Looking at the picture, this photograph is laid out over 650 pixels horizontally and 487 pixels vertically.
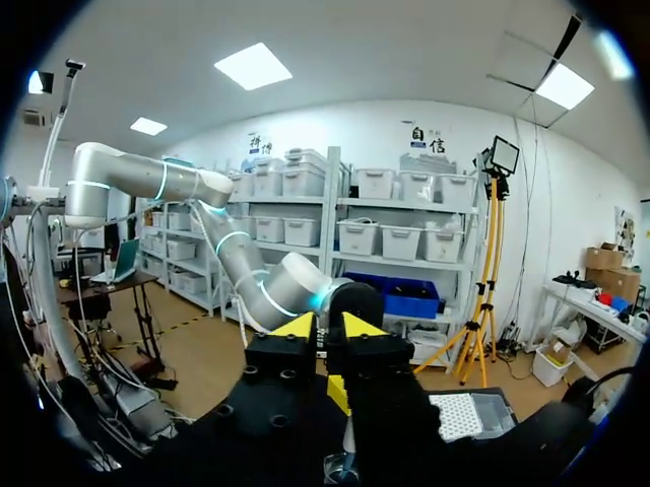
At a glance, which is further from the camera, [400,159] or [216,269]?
[216,269]

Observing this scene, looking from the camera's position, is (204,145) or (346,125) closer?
(346,125)

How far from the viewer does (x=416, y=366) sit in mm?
1468

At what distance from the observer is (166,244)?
2.475 m

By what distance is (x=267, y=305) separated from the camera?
379 millimetres

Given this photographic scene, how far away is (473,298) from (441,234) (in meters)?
0.576

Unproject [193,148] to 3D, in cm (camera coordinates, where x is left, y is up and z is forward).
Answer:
(241.0, 156.2, 301.4)

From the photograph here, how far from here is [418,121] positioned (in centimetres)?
188.8

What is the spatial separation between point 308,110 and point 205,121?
1698 millimetres

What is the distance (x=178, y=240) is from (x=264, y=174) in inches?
80.67

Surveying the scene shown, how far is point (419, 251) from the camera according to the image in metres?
1.505

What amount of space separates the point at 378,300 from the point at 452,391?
0.366m

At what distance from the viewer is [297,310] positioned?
1.282 ft

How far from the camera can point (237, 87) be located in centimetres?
183.5

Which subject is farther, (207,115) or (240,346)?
(207,115)

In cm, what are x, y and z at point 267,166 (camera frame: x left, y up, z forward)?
(57.1, 64.6, 185.7)

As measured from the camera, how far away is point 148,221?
8.949 feet

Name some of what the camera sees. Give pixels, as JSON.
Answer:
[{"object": "beaker", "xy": [341, 469]}]
